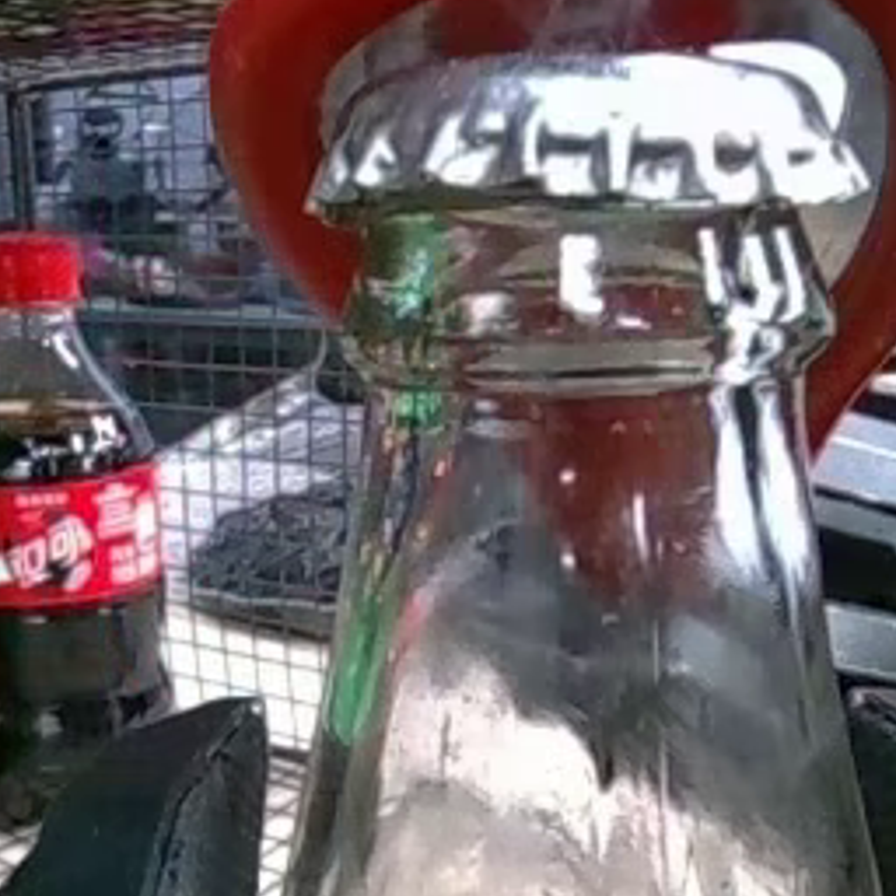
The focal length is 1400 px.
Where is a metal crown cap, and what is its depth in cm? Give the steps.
Pixel: (670, 134)
Edge pixels: (333, 137), (826, 128)
Size in the image = √((826 - 333)² + (137 - 128)²) = 493 px
Physical size ≈ 2.8 cm
Depth = focal length · physical size / size in the image = 1400 · 2.8 / 493 = 8.0 cm
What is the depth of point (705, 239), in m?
0.079
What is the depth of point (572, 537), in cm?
8.5
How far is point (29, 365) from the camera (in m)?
0.372
